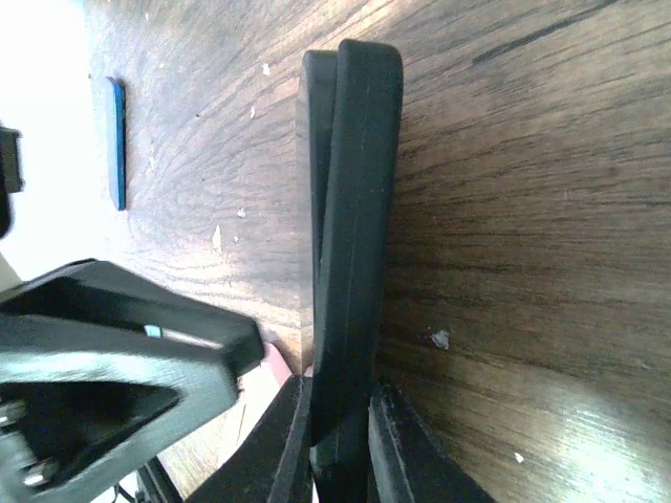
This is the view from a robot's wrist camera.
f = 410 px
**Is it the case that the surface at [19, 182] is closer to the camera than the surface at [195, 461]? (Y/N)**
Y

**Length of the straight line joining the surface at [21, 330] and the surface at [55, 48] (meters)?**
0.759 m

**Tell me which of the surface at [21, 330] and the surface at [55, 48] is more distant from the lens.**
The surface at [55, 48]

